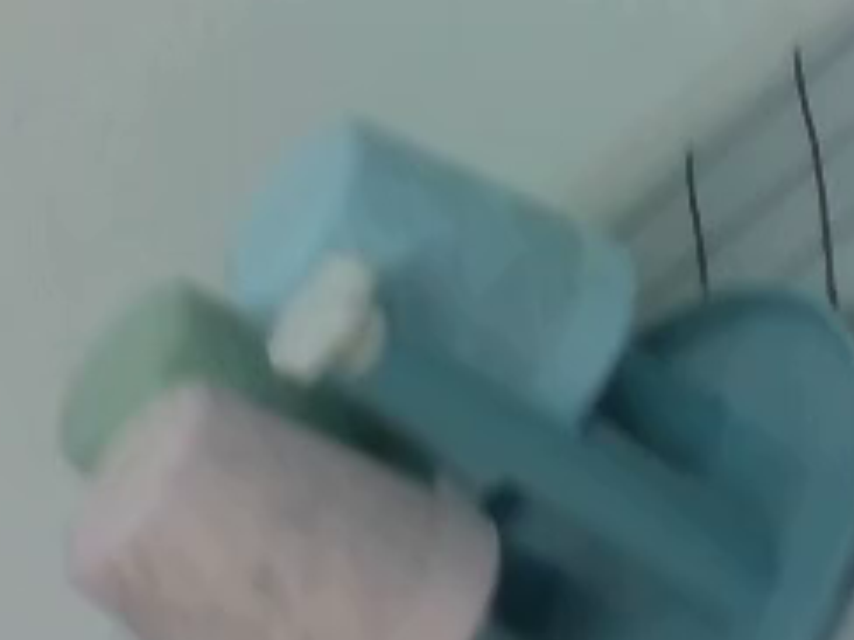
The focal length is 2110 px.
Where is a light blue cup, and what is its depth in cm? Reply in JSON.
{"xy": [502, 285], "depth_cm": 45.3}
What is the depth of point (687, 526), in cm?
45.3
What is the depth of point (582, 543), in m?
0.47
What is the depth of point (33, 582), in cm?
73.6
